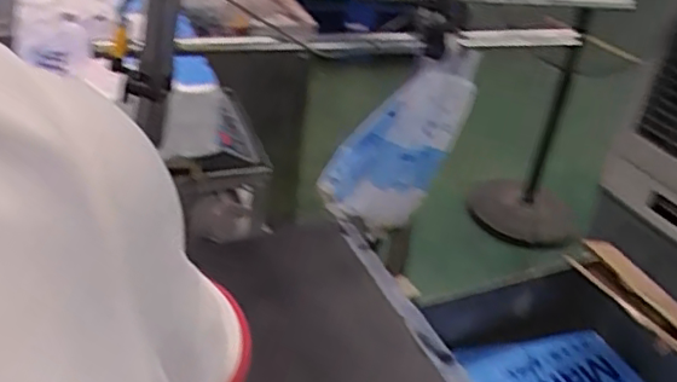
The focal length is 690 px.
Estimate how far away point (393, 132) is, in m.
0.979
